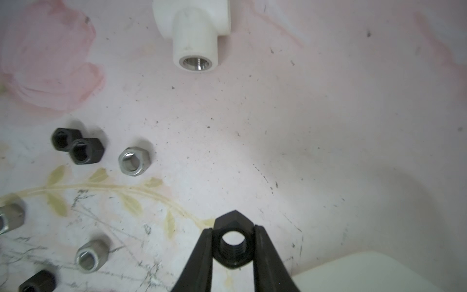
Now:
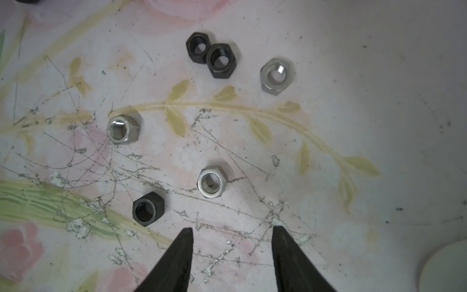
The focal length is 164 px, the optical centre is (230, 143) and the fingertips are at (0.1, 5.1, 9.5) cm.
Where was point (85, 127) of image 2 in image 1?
out of view
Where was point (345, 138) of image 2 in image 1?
[200, 204]
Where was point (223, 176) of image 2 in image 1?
[104, 248]
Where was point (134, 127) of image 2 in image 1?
[16, 214]
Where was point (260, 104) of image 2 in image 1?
[129, 182]
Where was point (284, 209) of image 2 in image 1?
[159, 269]
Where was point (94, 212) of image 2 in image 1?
out of view
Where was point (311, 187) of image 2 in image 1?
[178, 248]
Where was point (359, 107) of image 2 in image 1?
[209, 178]
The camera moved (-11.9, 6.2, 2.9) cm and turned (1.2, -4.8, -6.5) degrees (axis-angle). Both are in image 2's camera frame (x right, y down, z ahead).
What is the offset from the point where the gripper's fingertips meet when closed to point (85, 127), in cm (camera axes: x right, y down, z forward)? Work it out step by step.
In image 1: out of view, so can't triangulate
Depth ≈ 16.6 cm
Right of the camera ≈ -14.8 cm
Down from the camera ≈ -1.5 cm
From the fingertips = (right, down, depth) - fingertips = (-14.8, -1.5, 16.6) - (0.1, 5.1, 9.5) = (-14.9, -6.6, 7.1) cm
Between the fingers? no
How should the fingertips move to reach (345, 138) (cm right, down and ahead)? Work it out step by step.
In image 1: (200, 204)
Lens distortion: small
Corrected for the turn = (200, 204) rotated by (-1.2, 4.8, 6.5) degrees = (207, 204)
Disparity in x = 207 - 345 = -138 px
Pixels from centre = 207 - 230 = -23 px
Depth = (focal length · move right - pixels from centre · move ahead) / disparity = (164 · (-11.9) - (-23) · 2.9) / (-138) = (-1951.6 - (-66.7)) / (-138) = -1884.9 / (-138) = 13.7 cm
Right of the camera = (x - centre x) · depth / focal length = (345 - 230) · 13.7 / 164 = 9.6 cm
Down from the camera = (y - centre y) · depth / focal length = (138 - 143) · 13.7 / 164 = -0.4 cm
From the fingertips = (right, down, depth) - fingertips = (9.6, -0.4, 13.7) - (0.1, 5.1, 9.5) = (9.5, -5.5, 4.2) cm
Between the fingers? no
